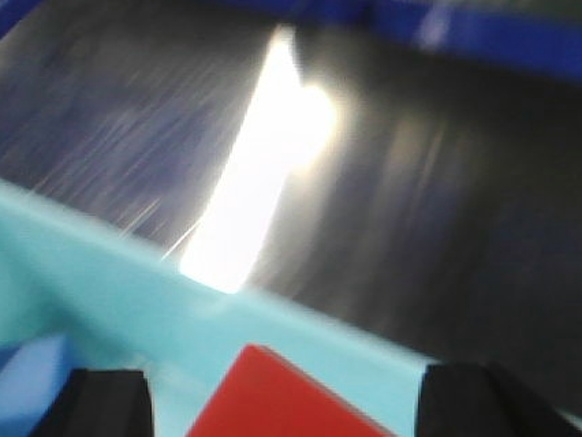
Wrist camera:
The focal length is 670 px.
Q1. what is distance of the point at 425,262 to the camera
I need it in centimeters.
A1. 35.7 cm from the camera.

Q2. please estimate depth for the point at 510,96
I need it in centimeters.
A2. Roughly 42.4 cm.

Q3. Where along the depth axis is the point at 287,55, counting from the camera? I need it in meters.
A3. Looks like 0.476 m.

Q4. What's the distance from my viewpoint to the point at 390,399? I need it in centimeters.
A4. That's 22.8 cm.

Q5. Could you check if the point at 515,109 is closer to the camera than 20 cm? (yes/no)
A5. No.

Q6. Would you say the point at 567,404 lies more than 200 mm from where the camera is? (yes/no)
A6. Yes.

